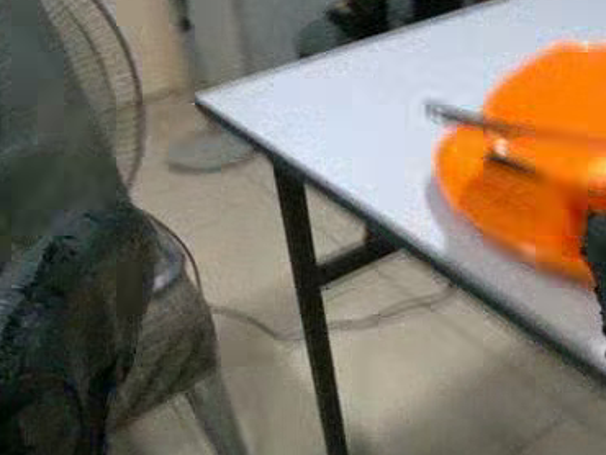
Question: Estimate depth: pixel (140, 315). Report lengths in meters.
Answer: 0.092m

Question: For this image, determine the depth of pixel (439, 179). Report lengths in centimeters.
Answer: 37.2cm

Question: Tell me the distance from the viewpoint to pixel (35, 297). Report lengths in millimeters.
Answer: 70mm

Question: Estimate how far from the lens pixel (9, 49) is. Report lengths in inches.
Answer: 27.7in

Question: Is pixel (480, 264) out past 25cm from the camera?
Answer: Yes

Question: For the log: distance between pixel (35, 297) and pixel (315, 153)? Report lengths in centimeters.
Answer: 41.8cm

